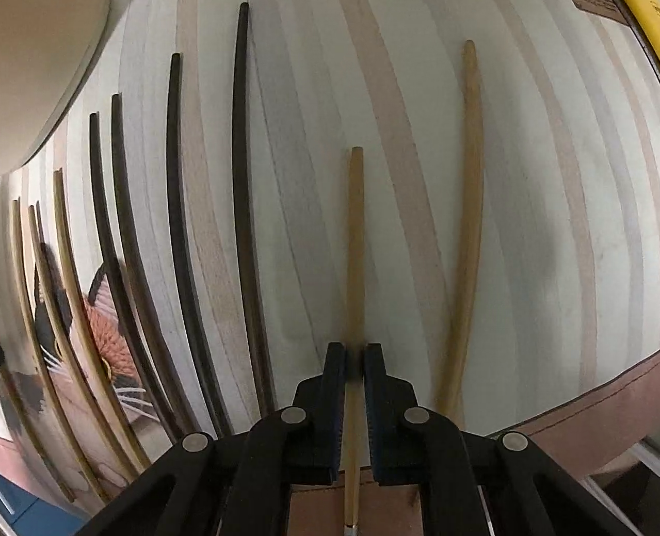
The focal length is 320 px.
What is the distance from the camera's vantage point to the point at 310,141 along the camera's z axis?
10.4cm

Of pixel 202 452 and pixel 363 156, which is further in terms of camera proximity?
pixel 363 156

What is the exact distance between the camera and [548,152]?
0.321 ft

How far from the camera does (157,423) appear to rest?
11.5 centimetres

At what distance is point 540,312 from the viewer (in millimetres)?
113

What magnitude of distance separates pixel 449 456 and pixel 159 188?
4.90 inches

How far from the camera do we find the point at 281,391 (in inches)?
4.54

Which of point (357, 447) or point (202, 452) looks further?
point (357, 447)

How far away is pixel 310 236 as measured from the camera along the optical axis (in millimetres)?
108

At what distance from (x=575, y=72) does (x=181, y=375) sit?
8.88 inches

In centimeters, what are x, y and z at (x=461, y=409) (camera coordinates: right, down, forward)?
(5.4, 6.0, 11.6)

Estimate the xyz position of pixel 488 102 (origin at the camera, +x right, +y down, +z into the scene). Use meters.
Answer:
(0.062, -0.066, 0.102)

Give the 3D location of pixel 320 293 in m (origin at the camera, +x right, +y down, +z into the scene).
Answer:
(-0.003, 0.009, 0.111)

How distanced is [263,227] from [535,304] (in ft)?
0.369

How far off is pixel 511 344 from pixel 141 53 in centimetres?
20.8

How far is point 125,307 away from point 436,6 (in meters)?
0.182

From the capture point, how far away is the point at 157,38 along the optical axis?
10.0 cm

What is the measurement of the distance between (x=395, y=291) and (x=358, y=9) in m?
0.116

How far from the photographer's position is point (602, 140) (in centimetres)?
10.0

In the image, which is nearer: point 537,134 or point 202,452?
point 202,452

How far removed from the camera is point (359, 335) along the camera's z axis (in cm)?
11.3
